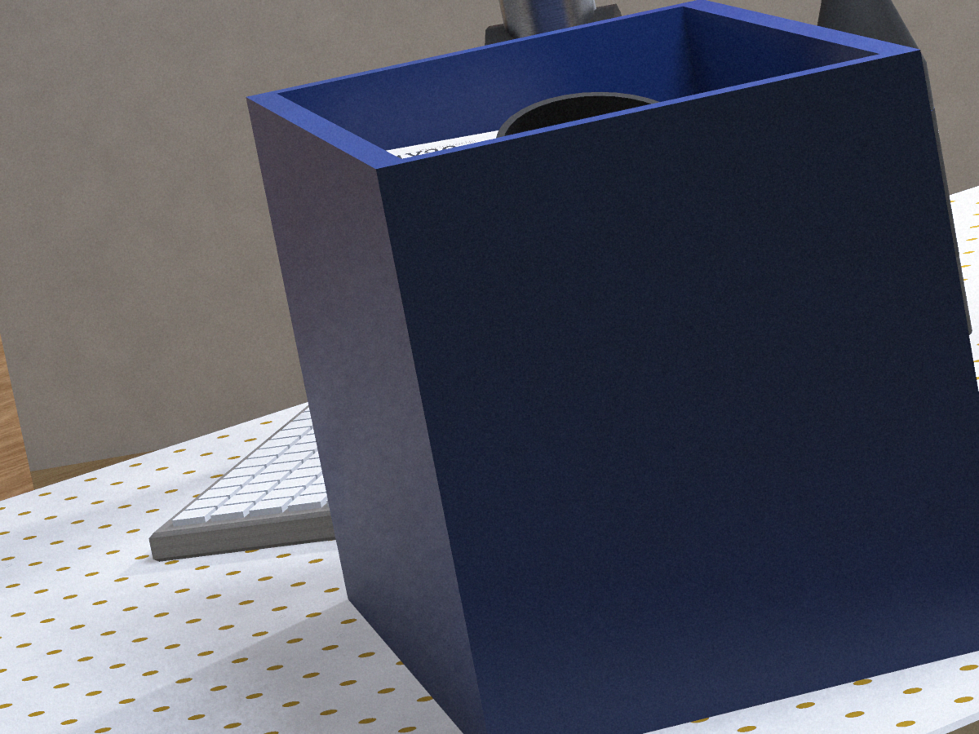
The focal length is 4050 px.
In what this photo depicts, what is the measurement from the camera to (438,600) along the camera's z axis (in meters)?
1.480

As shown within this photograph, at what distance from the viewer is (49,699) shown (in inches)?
65.36

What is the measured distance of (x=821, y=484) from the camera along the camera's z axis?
57.10 inches

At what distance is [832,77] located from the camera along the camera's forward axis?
142.9 centimetres

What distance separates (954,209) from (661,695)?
3.226 feet

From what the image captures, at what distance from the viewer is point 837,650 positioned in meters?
1.461

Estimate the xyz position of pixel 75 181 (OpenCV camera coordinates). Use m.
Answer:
(-0.537, -0.241, 5.249)

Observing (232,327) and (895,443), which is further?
(232,327)

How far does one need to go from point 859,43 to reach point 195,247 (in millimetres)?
3807

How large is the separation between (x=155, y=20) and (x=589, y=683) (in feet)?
12.541

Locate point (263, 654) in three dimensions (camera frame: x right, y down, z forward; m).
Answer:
(-0.093, 0.118, 1.665)

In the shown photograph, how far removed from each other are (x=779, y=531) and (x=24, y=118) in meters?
3.872

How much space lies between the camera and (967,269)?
2.194 m

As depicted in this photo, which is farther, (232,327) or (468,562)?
(232,327)

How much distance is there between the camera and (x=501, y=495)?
1.426 metres

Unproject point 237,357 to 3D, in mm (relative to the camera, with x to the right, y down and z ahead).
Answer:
(-328, -12, 5279)

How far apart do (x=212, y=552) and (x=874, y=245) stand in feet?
1.682

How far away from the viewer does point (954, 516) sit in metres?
1.463

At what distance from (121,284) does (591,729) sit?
386.8cm

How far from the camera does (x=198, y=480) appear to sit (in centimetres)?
203.3
